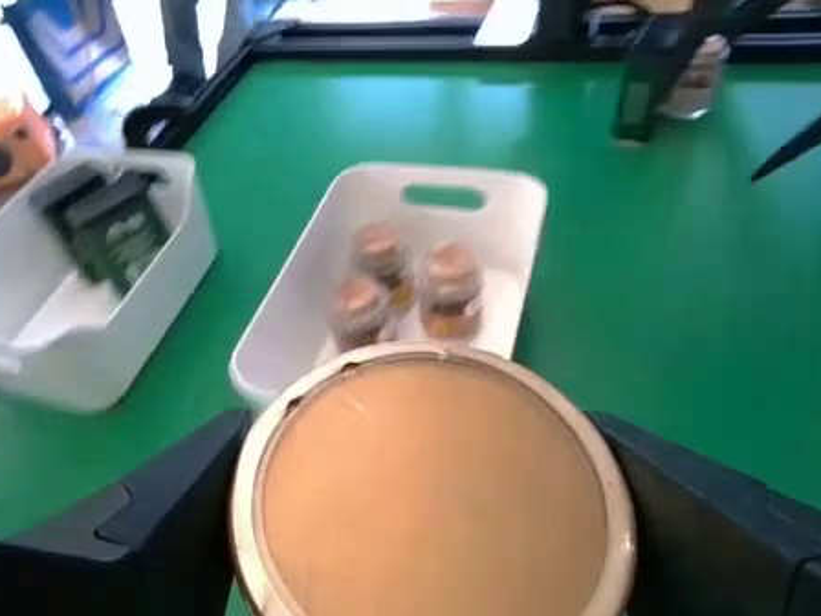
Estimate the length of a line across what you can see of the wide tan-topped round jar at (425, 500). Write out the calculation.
Physical size ≈ 5.6 cm
Endpoints: (231, 500), (629, 500)
Apparent size = 629 − 231 = 398 px
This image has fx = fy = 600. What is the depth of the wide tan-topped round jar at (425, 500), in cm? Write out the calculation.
Depth = focal length × physical size ÷ apparent size = 600 × 5.6 ÷ 398 = 8.4 cm
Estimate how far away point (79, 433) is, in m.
0.406
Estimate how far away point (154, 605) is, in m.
0.065
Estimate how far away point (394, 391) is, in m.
0.096
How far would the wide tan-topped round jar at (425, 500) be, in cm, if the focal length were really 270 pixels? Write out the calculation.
Depth = focal length × physical size ÷ apparent size = 270 × 5.6 ÷ 398 = 3.8 cm
